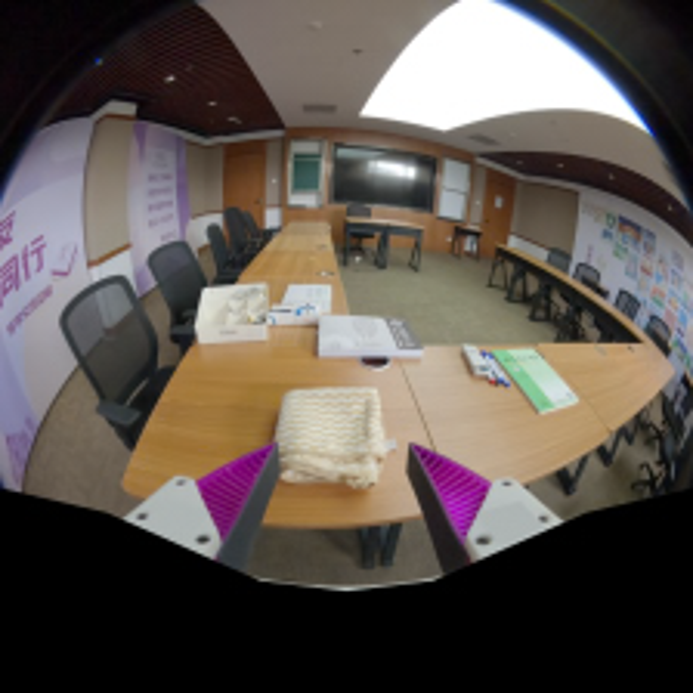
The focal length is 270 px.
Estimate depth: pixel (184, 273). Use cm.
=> About 138.5 centimeters
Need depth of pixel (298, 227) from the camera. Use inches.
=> About 106.9 inches
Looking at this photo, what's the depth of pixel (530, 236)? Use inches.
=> About 206.1 inches
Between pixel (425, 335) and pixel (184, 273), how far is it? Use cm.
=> About 202.0 centimeters
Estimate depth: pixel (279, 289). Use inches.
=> About 43.4 inches
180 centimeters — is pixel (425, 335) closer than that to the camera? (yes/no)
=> No
